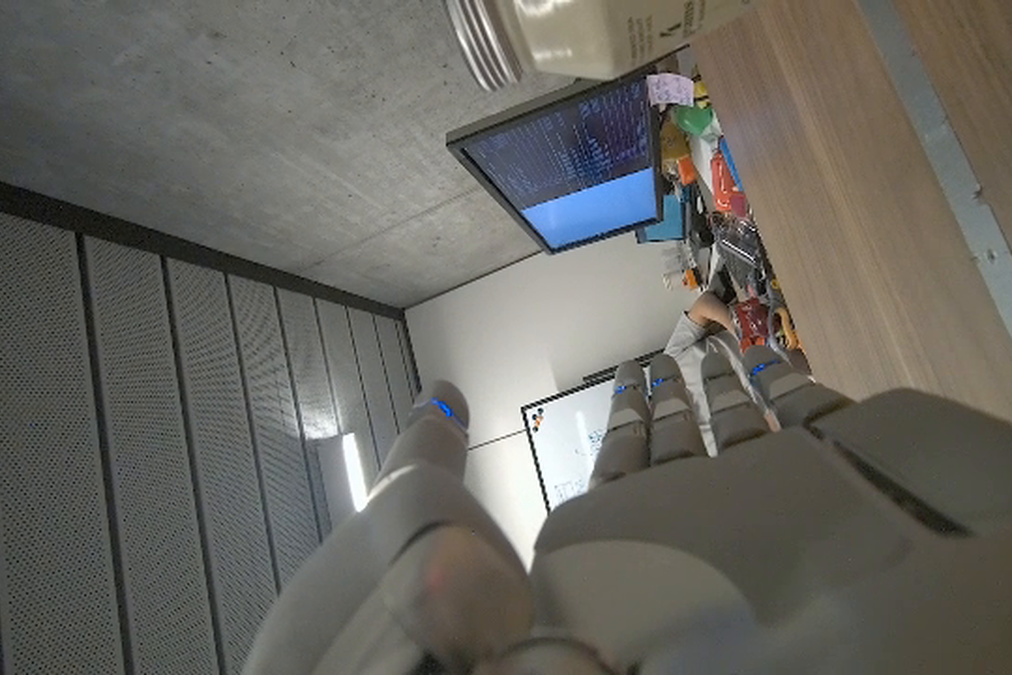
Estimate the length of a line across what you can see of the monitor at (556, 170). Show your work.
Actual span ≈ 36.7 cm
Edges: (490, 191), (657, 140)
Span in the image = √((657 − 490)² + (191 − 140)²) = 175 px
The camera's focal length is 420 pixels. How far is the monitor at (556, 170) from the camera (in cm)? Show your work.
Distance from the camera = focal length × actual span ÷ span in the image = 420 × 36.7 ÷ 175 = 88.1 cm
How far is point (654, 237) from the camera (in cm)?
187.6
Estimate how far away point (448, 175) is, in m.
1.564
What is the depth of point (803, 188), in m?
0.326
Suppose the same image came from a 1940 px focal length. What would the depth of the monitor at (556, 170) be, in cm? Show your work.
Distance from the camera = focal length × actual span ÷ span in the image = 1940 × 36.7 ÷ 175 = 406.8 cm
